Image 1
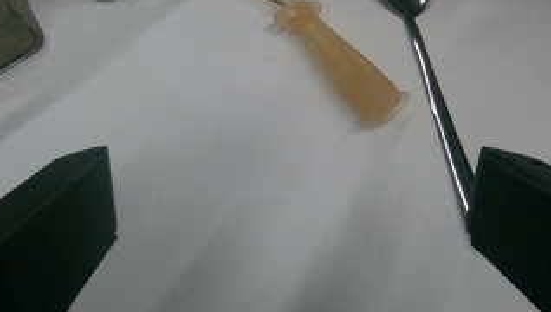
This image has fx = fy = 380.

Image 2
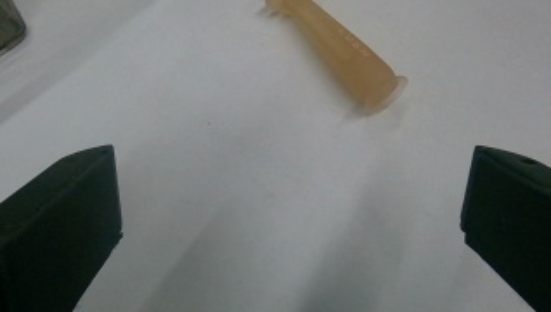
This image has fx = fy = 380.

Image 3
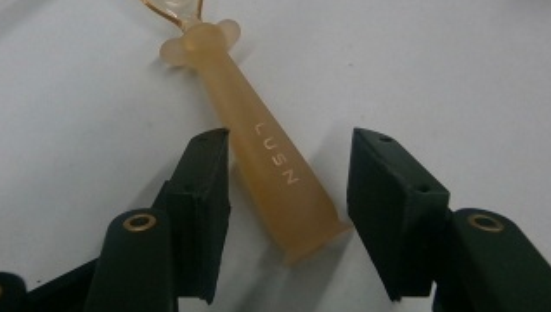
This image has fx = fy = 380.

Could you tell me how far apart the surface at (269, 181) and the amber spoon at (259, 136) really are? About 0.014 m apart.
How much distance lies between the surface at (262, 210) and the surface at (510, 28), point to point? approx 0.130 m
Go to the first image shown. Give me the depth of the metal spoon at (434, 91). Roughly 0.187 m from the viewpoint.
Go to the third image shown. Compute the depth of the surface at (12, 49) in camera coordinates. Roughly 0.120 m from the viewpoint.
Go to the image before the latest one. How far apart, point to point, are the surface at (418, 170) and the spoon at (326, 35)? roughly 0.070 m
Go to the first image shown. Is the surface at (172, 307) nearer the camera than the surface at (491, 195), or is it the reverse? The surface at (491, 195) is closest.
